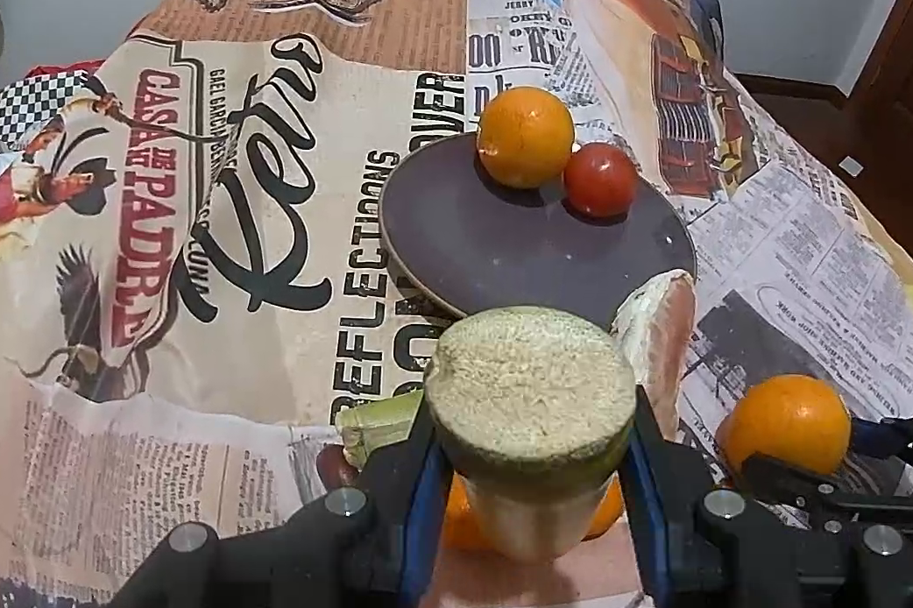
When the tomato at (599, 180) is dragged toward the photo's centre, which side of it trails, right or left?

right

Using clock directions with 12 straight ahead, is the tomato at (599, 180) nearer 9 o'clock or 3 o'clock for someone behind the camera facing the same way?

3 o'clock

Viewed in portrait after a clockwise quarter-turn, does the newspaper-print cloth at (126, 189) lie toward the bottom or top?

top

